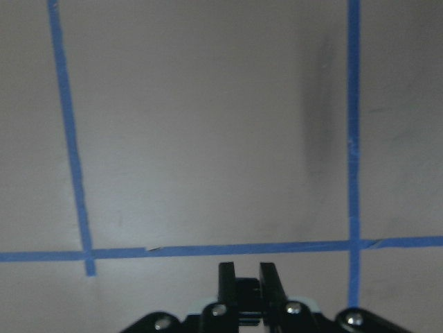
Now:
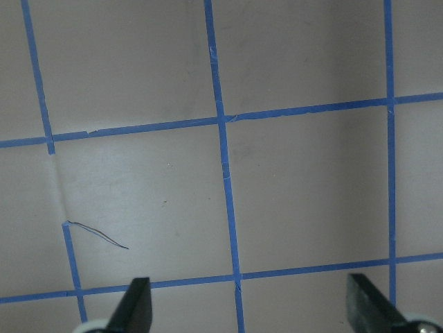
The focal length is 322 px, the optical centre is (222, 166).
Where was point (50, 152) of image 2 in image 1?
[88, 274]
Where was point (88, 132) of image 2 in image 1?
[147, 250]
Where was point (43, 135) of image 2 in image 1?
[80, 250]
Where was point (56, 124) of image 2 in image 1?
[100, 235]
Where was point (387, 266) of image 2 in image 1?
out of view
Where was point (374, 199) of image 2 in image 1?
out of view
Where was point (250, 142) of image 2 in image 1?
[394, 280]
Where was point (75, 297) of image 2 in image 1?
out of view
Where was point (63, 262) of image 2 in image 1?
out of view
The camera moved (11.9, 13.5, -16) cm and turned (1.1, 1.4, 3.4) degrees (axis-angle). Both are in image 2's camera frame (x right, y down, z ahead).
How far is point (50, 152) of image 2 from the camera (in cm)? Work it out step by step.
Match in image 1: (88, 274)
Lens distortion: small
With the camera's turn undone = (88, 274) rotated by (-1.1, -1.4, -3.4) degrees = (85, 290)
Disparity in y = 290 - 152 = 138 px
Pixels from centre = 290 - 166 = 124 px
Depth = (focal length · move down - pixels from centre · move ahead) / disparity = (322 · 13.5 - 124 · (-16)) / 138 = (4347 - (-1984)) / 138 = 6331 / 138 = 45.9 cm
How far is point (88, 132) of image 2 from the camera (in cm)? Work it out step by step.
Match in image 1: (147, 250)
Lens distortion: small
With the camera's turn undone = (147, 250) rotated by (-1.1, -1.4, -3.4) degrees = (144, 262)
Disparity in y = 262 - 132 = 130 px
Pixels from centre = 262 - 166 = 96 px
Depth = (focal length · move down - pixels from centre · move ahead) / disparity = (322 · 13.5 - 96 · (-16)) / 130 = (4347 - (-1536)) / 130 = 5883 / 130 = 45.3 cm
